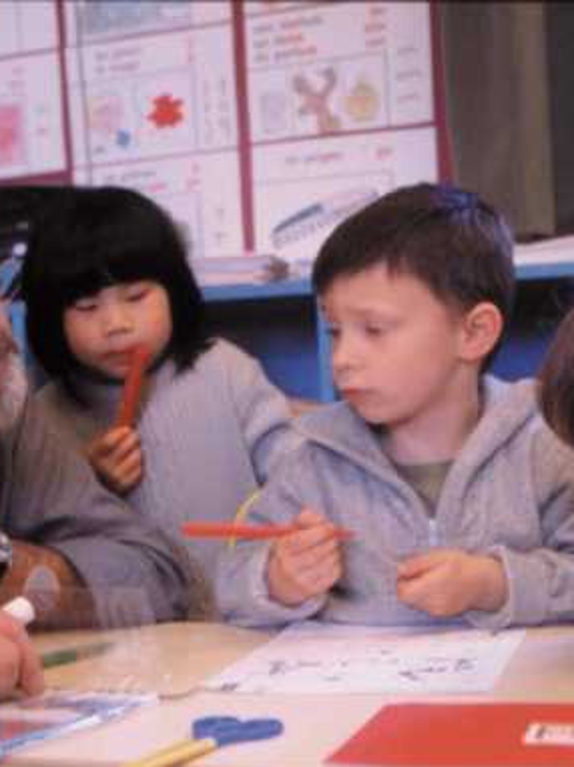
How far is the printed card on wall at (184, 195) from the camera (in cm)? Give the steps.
Opposite edges: (83, 182), (238, 181)
True size across the view ~ 31.2 cm
Apparent size = sqrt((238 - 83)**2 + (182 - 181)**2) = 155 px
Focal length ~ 1170 px
Distance = focal length * true size / apparent size = 1170 * 31.2 / 155 = 235.5 cm
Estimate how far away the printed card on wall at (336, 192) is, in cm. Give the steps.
Opposite edges: (253, 198), (438, 176)
True size across the view ~ 36.1 cm
Apparent size = sqrt((438 - 253)**2 + (198 - 176)**2) = 186 px
Distance = focal length * true size / apparent size = 1170 * 36.1 / 186 = 227.1 cm
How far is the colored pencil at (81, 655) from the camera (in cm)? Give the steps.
Opposite edges: (41, 662), (113, 644)
True size across the view ~ 6.7 cm
Apparent size = sqrt((113 - 41)**2 + (662 - 644)**2) = 74 px
Distance = focal length * true size / apparent size = 1170 * 6.7 / 74 = 105.9 cm
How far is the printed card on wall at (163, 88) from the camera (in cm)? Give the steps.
Opposite edges: (71, 96), (235, 96)
True size across the view ~ 31.7 cm
Apparent size = 235 - 71 = 164 px
Distance = focal length * true size / apparent size = 1170 * 31.7 / 164 = 226.2 cm
